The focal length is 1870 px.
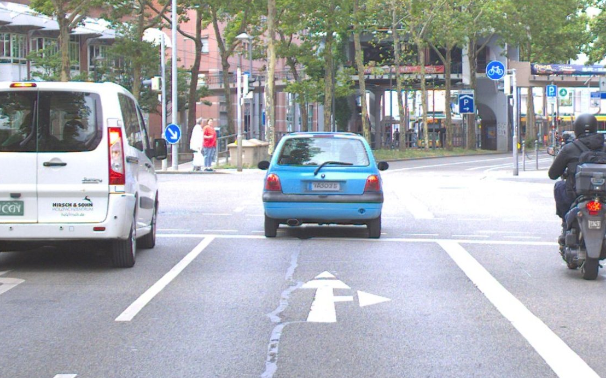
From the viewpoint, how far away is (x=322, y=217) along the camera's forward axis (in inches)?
936

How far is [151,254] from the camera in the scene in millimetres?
19574

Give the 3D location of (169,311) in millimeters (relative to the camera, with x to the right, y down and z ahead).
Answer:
(-1075, 978, 15163)

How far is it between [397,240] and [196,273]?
581 cm

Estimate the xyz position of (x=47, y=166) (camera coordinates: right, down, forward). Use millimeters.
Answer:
(-2558, -222, 18936)

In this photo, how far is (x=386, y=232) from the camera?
25.8 metres

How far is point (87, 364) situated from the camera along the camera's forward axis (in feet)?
39.0

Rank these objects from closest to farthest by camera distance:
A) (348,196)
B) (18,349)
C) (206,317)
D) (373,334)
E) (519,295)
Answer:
(18,349) → (373,334) → (206,317) → (519,295) → (348,196)

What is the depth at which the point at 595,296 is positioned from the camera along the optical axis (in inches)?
663

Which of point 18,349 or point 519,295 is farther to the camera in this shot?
point 519,295

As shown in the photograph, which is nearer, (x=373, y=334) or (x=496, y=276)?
(x=373, y=334)

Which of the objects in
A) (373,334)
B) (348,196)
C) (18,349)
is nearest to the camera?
(18,349)

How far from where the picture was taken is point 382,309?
1550 centimetres

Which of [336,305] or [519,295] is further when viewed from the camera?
[519,295]

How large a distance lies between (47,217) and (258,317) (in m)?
4.66

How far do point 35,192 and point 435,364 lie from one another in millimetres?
7836

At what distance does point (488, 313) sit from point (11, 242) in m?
6.35

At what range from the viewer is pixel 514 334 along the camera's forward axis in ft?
45.0

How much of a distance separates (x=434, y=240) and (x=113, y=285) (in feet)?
25.7

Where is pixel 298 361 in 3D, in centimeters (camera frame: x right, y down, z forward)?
(-3, 111, 1215)

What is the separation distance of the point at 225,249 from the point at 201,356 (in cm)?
1009

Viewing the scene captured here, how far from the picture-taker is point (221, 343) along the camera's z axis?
13130 mm

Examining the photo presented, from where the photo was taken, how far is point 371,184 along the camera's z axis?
23776 millimetres
